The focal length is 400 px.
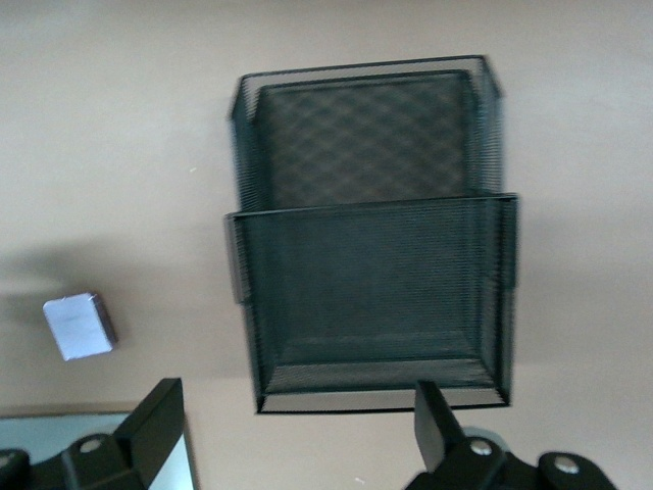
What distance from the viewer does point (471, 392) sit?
397 mm

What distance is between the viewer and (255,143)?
43.9 centimetres

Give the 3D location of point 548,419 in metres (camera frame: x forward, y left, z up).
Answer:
(0.531, -0.298, -0.234)

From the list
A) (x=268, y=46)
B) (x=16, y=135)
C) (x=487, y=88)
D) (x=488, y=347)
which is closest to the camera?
(x=487, y=88)

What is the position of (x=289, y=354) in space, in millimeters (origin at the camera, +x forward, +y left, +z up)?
(504, 51, -138)

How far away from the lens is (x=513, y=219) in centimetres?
34.3

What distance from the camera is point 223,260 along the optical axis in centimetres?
51.7

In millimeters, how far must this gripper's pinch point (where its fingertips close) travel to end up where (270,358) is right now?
291

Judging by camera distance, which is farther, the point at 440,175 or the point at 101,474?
the point at 440,175

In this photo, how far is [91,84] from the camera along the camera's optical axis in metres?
0.483

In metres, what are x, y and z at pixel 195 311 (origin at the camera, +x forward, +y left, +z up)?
(0.534, 0.181, -0.088)

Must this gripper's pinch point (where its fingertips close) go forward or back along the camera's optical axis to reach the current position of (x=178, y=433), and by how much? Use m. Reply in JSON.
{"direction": "back", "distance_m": 0.019}

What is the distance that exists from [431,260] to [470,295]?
64 mm

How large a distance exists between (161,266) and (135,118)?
0.625 feet

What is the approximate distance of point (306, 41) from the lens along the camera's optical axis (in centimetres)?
45.7

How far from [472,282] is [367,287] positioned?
0.128 meters

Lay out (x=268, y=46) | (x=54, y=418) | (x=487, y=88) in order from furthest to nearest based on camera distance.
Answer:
(x=54, y=418) > (x=268, y=46) > (x=487, y=88)

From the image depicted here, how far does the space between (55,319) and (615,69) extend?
0.761m

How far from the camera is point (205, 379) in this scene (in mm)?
553

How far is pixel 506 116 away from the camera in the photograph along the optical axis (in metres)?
0.459

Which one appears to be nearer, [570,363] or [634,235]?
[634,235]

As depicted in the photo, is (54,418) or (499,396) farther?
(54,418)

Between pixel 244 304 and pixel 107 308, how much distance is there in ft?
0.920

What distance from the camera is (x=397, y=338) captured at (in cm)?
51.6

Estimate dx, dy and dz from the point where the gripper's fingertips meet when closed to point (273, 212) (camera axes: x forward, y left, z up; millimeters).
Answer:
(171, 36, 88)

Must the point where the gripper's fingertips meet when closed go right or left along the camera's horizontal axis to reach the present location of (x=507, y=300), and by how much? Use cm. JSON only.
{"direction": "right", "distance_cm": 17.5}

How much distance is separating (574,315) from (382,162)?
315mm
